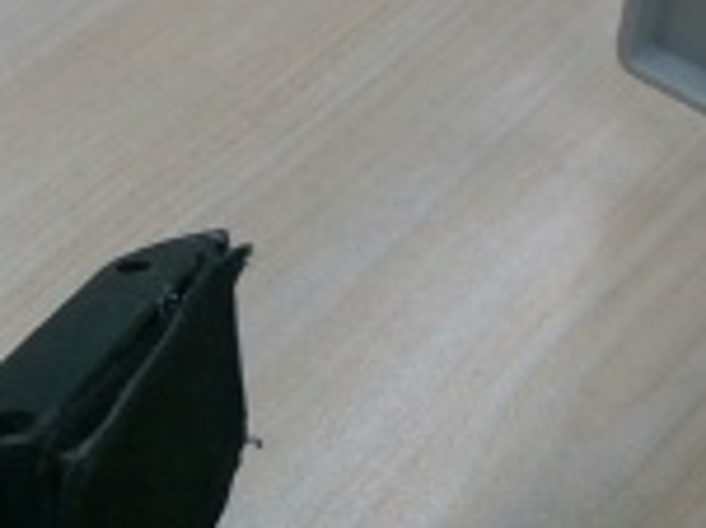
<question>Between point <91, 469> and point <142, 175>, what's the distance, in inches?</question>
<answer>5 in</answer>
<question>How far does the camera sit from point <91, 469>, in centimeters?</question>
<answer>7 cm</answer>
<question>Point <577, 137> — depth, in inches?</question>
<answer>7 in</answer>
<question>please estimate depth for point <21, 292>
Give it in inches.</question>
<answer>7 in</answer>
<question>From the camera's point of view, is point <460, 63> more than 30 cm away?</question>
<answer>No</answer>
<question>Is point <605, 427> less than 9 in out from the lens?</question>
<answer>Yes</answer>
